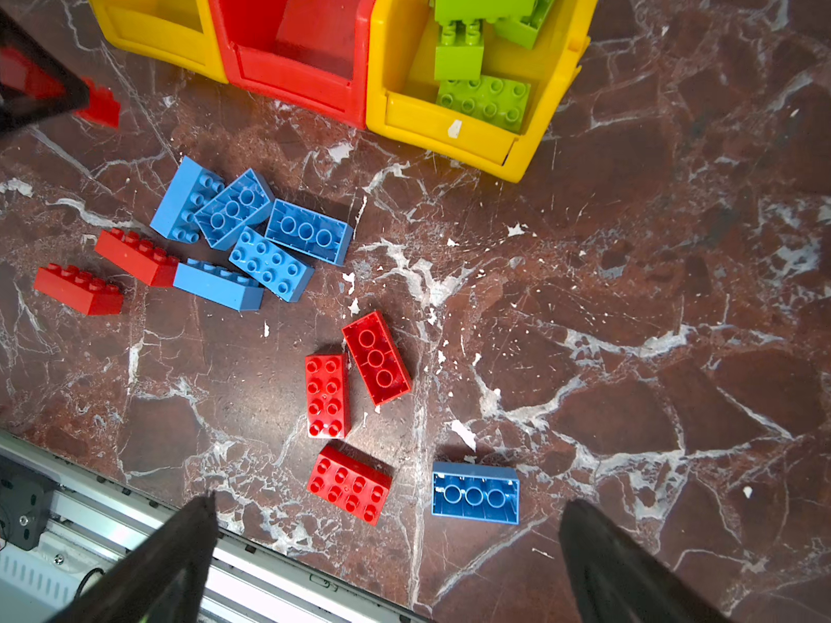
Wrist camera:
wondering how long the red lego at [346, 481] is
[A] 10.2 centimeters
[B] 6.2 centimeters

[B]

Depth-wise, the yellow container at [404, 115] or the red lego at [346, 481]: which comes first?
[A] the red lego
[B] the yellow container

[B]

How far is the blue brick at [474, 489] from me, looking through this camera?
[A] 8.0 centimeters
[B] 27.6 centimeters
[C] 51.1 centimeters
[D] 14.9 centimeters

[B]

